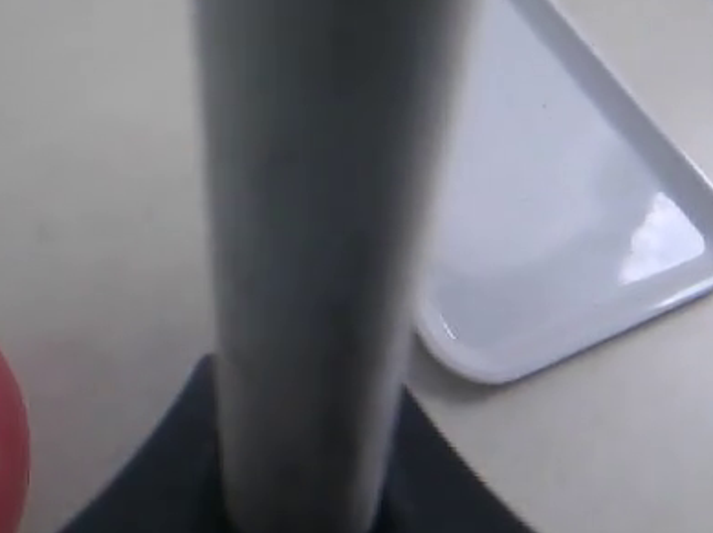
How far away from the viewer does pixel column 519, row 52 sit (cm)?
=> Roughly 54.5 centimeters.
Distance of pixel column 156, row 259 from the lens (cm)?
=> Roughly 42.6 centimeters.
Who is nearer to the camera, pixel column 607, row 460 or pixel column 96, row 17?
=> Pixel column 607, row 460.
Please estimate how far pixel column 712, row 231 lies from pixel column 96, row 17. [cm]
=> Roughly 35.8 centimeters.
